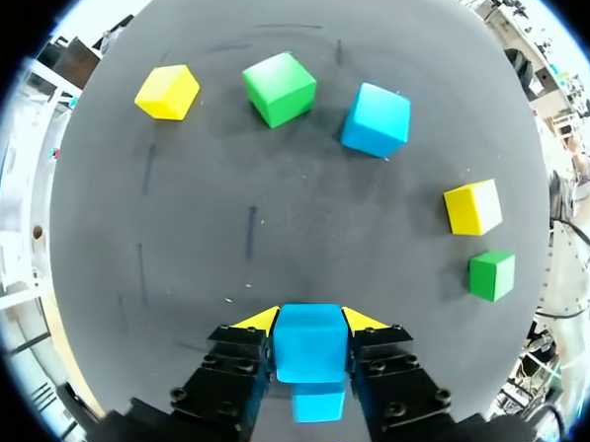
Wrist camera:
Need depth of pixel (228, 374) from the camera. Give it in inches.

about 2.1 in

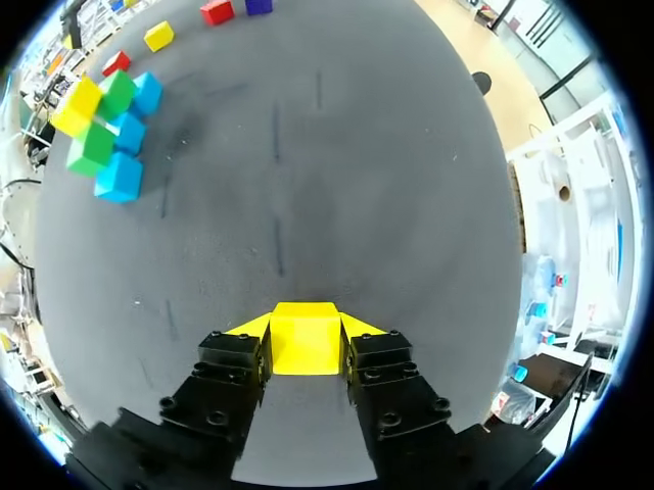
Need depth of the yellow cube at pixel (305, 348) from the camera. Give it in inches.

about 3.3 in

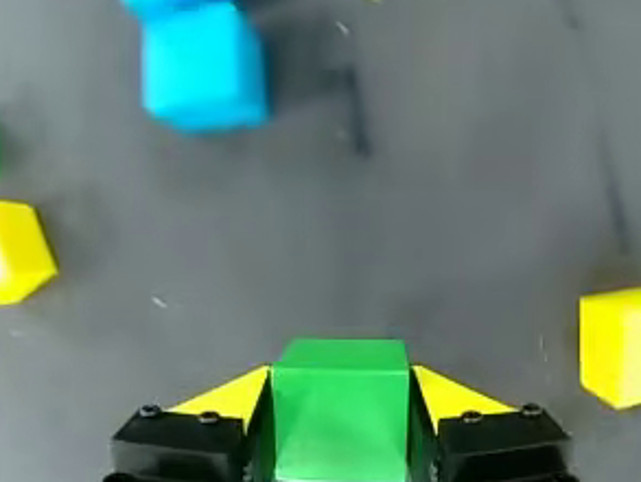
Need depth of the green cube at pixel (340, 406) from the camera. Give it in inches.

about 3.8 in

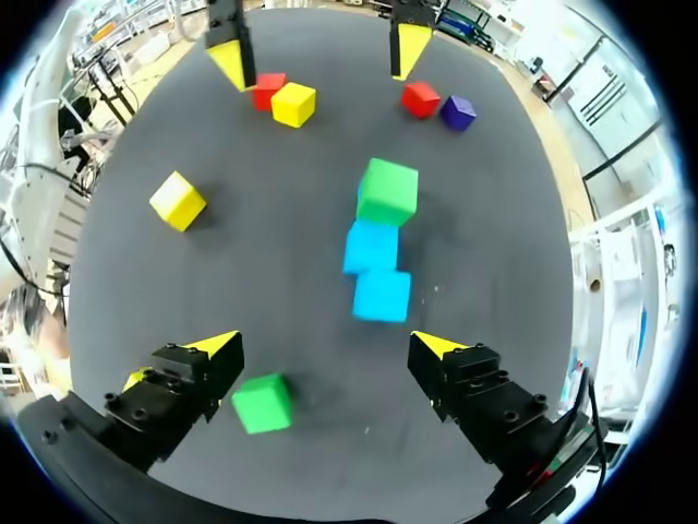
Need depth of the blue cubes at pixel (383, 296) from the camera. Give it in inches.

about 5.5 in

